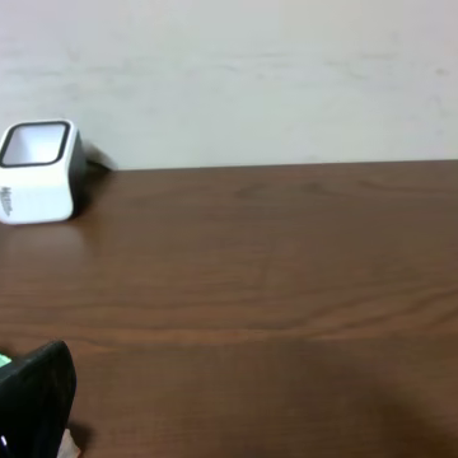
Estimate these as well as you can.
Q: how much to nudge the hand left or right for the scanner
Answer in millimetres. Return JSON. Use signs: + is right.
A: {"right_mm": -264}
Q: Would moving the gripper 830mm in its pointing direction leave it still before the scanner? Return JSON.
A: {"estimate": false}
